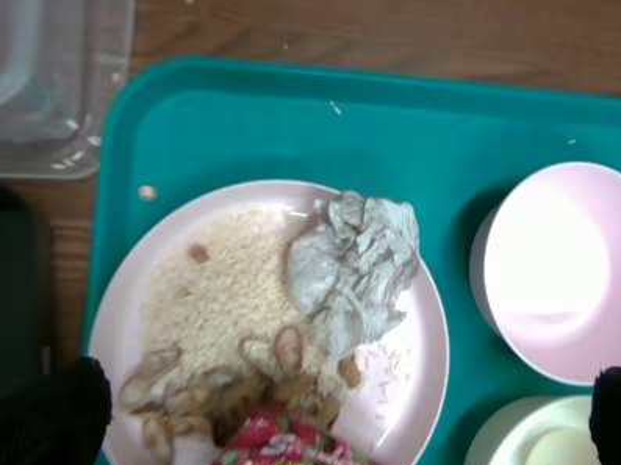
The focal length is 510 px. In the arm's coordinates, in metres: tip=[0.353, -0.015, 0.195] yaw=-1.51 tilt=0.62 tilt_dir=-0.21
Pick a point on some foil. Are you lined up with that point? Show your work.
Foil: at (354, 259)
Going straight down, the gripper lands at: (283, 315)
Error right in the picture ≈ 0.030 m
Error up in the picture ≈ 0.029 m
Picture right, in the arm's axes = (cos(yaw), sin(yaw)) = (cos(-1.51), sin(-1.51)) = (0.061, -0.998)
Picture up, in the arm's axes = (-sin(yaw), cos(yaw)) = (0.998, 0.061)
Move = error right · picture right + error up · picture up = 0.030 · (0.061, -0.998) + 0.029 · (0.998, 0.061) = (0.031, -0.028) m
New position = tip + move = (0.353, -0.015) + (0.031, -0.028) = (0.384, -0.043) m
Length of the move = √(0.031² + (-0.028)²) = 0.042 m
Lined up (within 0.02 m)? 0.042 ≥ 0.02, so no
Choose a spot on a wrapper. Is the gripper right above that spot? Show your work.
Wrapper: at (296, 457)
Going straight down, the gripper lands at: (283, 315)
Error right in the picture ≈ 0.006 m
Error up in the picture ≈ -0.063 m
Picture right, in the arm's axes = (cos(yaw), sin(yaw)) = (cos(-1.51), sin(-1.51)) = (0.061, -0.998)
Picture up, in the arm's axes = (-sin(yaw), cos(yaw)) = (0.998, 0.061)
Move = error right · picture right + error up · picture up = 0.006 · (0.061, -0.998) + (-0.063) · (0.998, 0.061) = (-0.063, -0.010) m
New position = tip + move = (0.353, -0.015) + (-0.063, -0.010) = (0.290, -0.025) m
Length of the move = √((-0.063)² + (-0.010)²) = 0.064 m
Lined up (within 0.02 m)? 0.064 ≥ 0.02, so no
